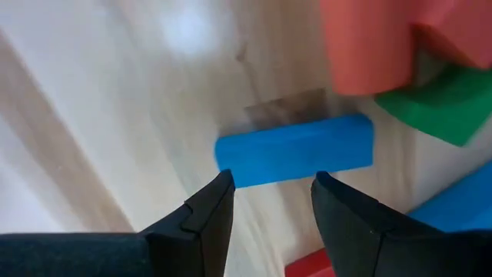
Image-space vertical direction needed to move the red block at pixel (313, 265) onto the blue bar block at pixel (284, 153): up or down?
Up
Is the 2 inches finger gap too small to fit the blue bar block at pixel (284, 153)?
No
